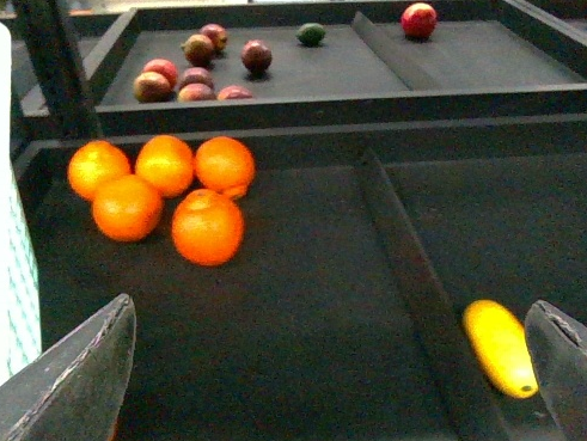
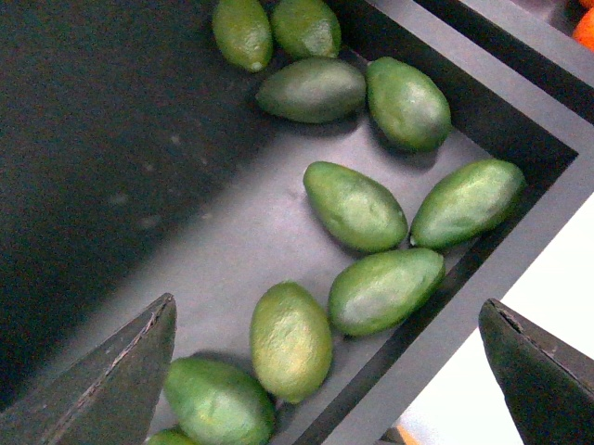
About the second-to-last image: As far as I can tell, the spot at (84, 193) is seventy centimetres from the camera.
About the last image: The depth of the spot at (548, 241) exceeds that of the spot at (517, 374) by seventeen centimetres.
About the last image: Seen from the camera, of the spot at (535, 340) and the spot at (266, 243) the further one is the spot at (266, 243).
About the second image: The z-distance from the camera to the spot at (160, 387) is nine centimetres.
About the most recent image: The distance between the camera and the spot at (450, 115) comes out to thirty-four centimetres.
